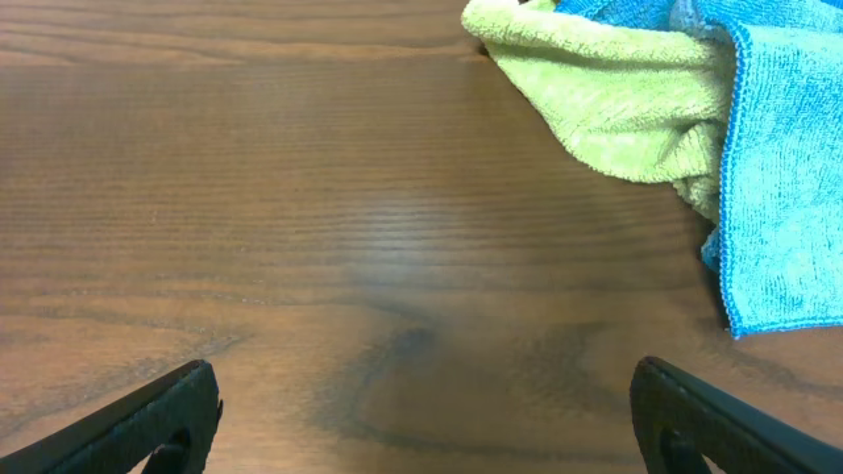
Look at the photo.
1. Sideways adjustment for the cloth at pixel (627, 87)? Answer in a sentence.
The arm's lateral step to align the jaws with the cloth at pixel (627, 87) is 0.104 meters right.
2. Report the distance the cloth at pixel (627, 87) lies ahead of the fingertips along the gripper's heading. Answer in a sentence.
Moving straight along its axis, the tool tip reaches the level of the cloth at pixel (627, 87) after 0.153 meters.
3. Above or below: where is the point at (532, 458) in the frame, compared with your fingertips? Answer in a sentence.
In the frame, the point at (532, 458) is below the fingertips.
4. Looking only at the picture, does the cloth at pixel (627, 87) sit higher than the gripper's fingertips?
Yes.
